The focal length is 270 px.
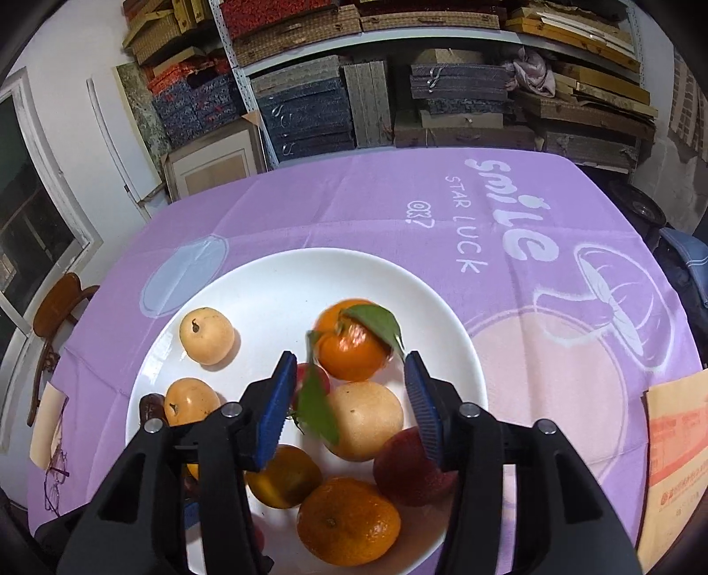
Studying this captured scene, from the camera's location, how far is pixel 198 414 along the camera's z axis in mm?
139

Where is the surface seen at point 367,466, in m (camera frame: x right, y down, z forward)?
(0.011, 0.101, 0.132)

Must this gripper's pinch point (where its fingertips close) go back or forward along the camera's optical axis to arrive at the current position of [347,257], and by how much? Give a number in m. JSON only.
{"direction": "forward", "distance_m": 0.079}

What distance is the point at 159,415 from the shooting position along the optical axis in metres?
0.136

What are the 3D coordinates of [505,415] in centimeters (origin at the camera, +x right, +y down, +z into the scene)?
(9.8, 7.8, 13.8)

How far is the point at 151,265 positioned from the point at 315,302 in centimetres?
35.5

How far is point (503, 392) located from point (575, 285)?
13.0cm

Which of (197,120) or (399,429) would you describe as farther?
(197,120)

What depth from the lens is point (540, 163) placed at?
0.338 m

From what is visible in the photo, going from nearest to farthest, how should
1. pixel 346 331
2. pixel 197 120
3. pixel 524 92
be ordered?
pixel 346 331 < pixel 524 92 < pixel 197 120

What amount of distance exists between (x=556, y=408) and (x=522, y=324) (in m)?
0.071

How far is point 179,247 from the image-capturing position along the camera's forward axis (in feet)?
1.250

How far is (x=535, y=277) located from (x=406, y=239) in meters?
0.133

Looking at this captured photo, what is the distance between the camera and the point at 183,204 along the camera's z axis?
535mm

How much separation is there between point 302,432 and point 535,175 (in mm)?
438

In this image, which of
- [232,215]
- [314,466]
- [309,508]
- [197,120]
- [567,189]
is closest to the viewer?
[309,508]

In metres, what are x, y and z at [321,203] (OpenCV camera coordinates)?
(-0.038, -0.120, 0.356)

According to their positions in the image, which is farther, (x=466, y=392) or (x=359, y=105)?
(x=359, y=105)

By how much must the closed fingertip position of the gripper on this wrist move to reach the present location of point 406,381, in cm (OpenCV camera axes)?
(2.3, 0.1, -2.2)

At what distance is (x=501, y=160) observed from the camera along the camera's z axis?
356mm

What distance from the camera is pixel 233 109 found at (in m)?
0.996

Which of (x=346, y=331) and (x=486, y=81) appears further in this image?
(x=486, y=81)

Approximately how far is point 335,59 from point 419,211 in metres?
0.980

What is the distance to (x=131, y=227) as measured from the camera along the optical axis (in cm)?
104.4

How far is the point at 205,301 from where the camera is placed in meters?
0.220

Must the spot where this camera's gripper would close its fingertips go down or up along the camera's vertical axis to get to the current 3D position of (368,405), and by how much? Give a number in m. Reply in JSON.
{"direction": "down", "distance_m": 0.020}

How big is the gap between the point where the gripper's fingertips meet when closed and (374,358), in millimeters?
21
